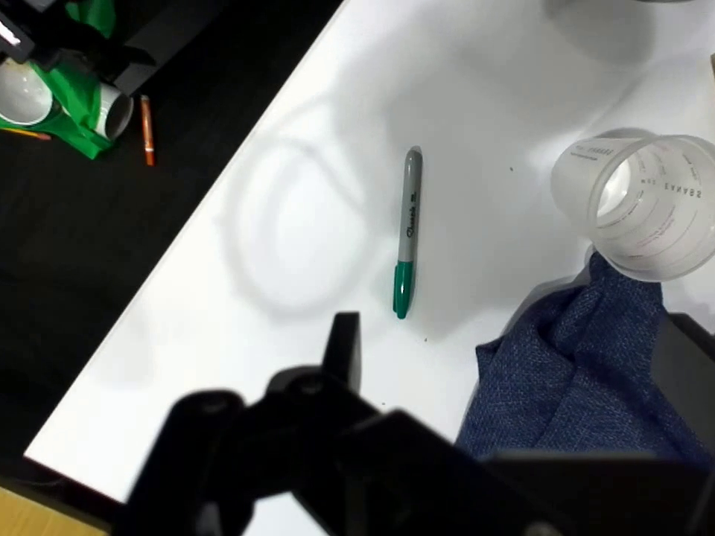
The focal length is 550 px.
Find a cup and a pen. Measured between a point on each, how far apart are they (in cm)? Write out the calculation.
Cup: at (645, 190), depth ≈ 42.2 cm
Pen: at (403, 285), depth ≈ 43.7 cm
Difference across the image ≈ 20.0 cm
Depth difference = 43.7 - 42.2 = 1.5 cm
Distance = √(difference across the image² + depth difference²) = √(20.0² + 1.5²) = 20.1 cm
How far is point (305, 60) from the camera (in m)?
0.39
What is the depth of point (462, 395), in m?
0.50
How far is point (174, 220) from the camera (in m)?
1.14
